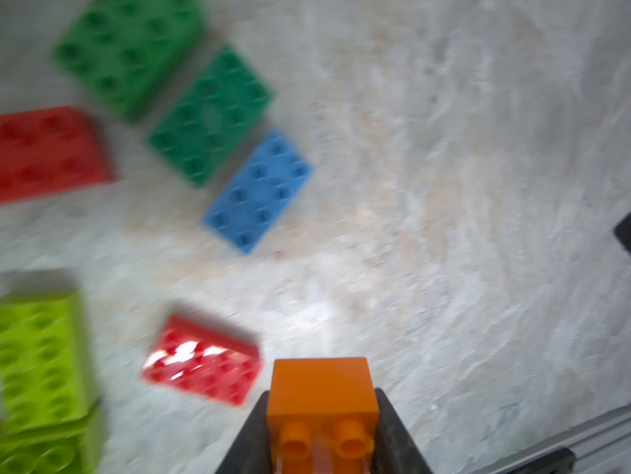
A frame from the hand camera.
(1) Is the blue brick near (258, 191) at less than 0.12 m from the camera? Return JSON.
Solution: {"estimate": false}
(2) how far past the orange brick near (322, 385) is point (614, 153), depth-wise
Answer in meters. Round it. Return JSON.
Solution: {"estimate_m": 0.19}
(3) Which of the two, point (84, 175) or point (454, 198), is further from the camera? Return JSON.
Solution: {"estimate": "point (454, 198)"}
(4) Depth ordering question: point (292, 322) in front of point (83, 190) relative to the camera? Return JSON.
Solution: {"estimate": false}
(5) distance camera point (307, 233)
Answer in meters. Round it. Return JSON.
Solution: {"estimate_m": 0.18}
(6) Where along the depth axis is point (200, 217), counting from the camera? Answer in meters. Round it. Return JSON.
Solution: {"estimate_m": 0.16}
